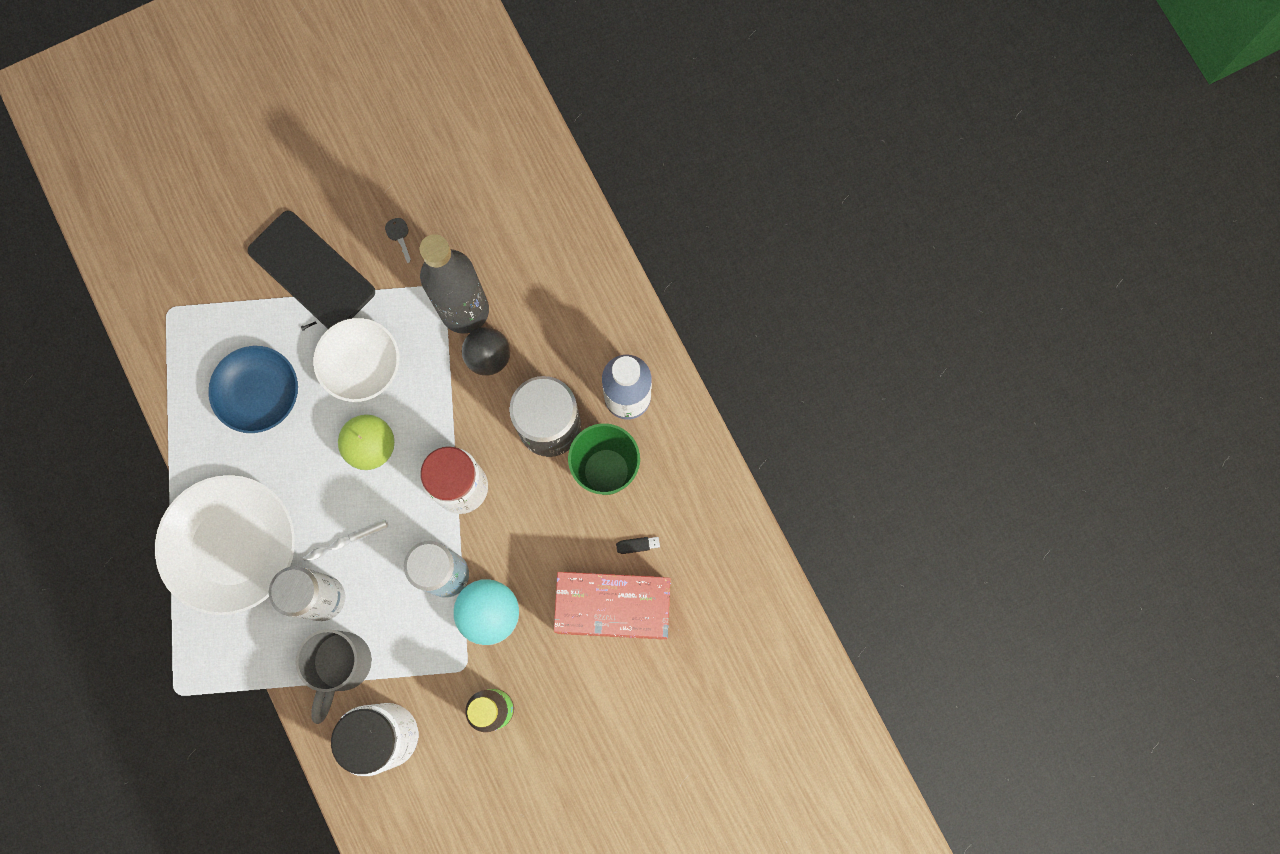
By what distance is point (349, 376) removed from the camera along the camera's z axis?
5.112ft

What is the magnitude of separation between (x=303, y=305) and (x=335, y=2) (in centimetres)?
39.6

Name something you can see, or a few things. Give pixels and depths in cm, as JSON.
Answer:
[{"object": "bottle", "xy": [489, 710], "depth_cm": 137.4}, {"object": "can", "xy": [545, 416], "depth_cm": 144.2}]

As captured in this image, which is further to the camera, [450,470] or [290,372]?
[290,372]

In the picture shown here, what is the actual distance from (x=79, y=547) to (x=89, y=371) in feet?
0.992

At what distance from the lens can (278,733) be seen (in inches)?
84.63

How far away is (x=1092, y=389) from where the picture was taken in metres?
2.252

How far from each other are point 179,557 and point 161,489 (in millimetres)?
765

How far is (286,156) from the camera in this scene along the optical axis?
63.56 inches

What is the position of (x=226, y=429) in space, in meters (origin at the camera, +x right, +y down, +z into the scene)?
(-0.487, 0.003, 1.551)

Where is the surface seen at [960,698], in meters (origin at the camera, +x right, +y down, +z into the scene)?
(0.525, 0.445, 2.158)

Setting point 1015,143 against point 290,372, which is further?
point 1015,143

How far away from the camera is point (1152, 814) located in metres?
2.124

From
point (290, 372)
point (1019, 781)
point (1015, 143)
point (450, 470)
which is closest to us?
point (450, 470)

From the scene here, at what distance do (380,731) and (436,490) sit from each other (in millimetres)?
259

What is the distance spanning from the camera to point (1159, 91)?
2.351m

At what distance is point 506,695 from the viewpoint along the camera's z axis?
146.7cm

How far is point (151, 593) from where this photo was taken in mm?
2192
